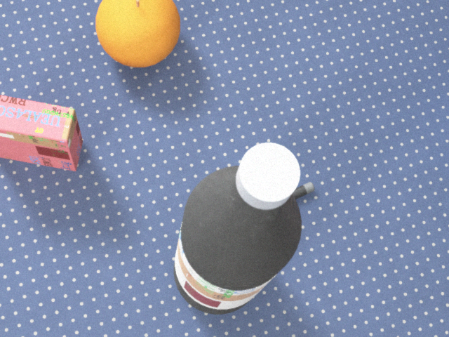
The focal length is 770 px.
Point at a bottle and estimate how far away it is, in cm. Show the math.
Position in the image: (238, 230)
Endpoints: (197, 185), (281, 269)
Span in pixels = √((281 − 197)² + (269 − 185)²) = 119 px
Actual span ≈ 7.4 cm
Distance from the camera = focal length × actual span / span in pixels = 770 × 7.4 / 119 = 47.9 cm
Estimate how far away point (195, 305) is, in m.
0.644
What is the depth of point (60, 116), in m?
0.609
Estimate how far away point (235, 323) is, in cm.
65.7
